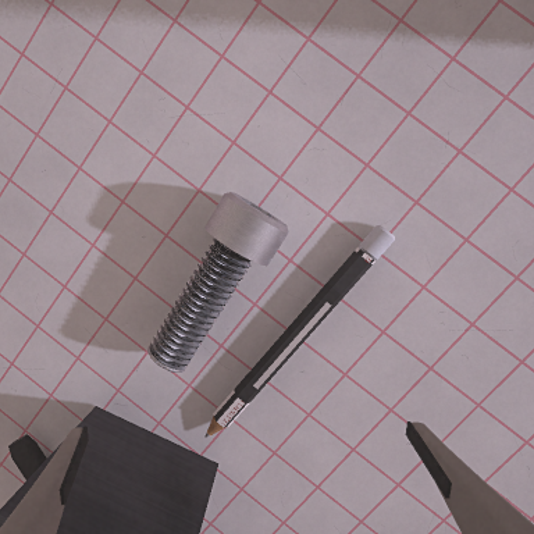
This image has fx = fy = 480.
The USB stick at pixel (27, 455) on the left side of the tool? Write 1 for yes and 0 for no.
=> 1
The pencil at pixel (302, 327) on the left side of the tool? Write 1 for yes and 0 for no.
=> 0
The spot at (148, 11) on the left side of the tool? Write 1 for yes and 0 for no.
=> 1
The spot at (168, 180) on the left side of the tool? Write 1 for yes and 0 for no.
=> 1
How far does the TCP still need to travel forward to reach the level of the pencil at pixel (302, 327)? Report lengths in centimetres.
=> 8.1cm
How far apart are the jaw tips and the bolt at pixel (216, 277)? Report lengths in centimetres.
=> 8.0cm
